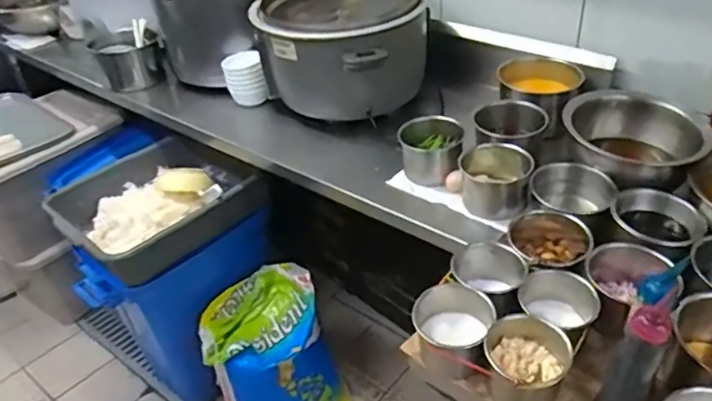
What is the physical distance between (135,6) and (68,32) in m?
0.38

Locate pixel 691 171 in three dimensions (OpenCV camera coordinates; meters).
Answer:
(0.638, -0.056, 1.032)

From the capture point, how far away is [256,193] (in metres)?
1.50

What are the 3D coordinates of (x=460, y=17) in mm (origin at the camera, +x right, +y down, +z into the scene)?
(283, -496, 1509)

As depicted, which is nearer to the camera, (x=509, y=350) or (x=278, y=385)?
(x=509, y=350)

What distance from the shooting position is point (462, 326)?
34.99 inches

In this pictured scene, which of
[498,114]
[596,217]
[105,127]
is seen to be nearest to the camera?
[596,217]

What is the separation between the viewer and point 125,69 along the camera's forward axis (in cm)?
163.8

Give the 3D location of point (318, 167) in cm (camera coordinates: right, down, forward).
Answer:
(-9.3, -8.5, 148.3)

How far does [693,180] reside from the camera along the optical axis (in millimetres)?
1029

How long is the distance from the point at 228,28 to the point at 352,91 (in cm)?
43.7

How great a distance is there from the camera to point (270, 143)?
4.922ft

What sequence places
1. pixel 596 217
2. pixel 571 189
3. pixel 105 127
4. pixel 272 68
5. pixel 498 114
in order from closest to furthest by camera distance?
pixel 596 217, pixel 571 189, pixel 498 114, pixel 272 68, pixel 105 127

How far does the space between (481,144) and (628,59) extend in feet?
1.49

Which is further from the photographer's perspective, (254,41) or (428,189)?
(254,41)

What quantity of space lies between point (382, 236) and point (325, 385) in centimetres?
51.6

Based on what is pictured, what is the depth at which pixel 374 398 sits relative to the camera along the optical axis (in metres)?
1.71

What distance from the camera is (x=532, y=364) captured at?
0.82 metres

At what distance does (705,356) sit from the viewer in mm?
828

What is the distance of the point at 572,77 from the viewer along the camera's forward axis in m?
1.29

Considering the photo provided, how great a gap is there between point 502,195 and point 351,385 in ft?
3.04

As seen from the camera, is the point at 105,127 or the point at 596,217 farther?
the point at 105,127

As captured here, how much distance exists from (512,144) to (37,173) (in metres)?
1.43
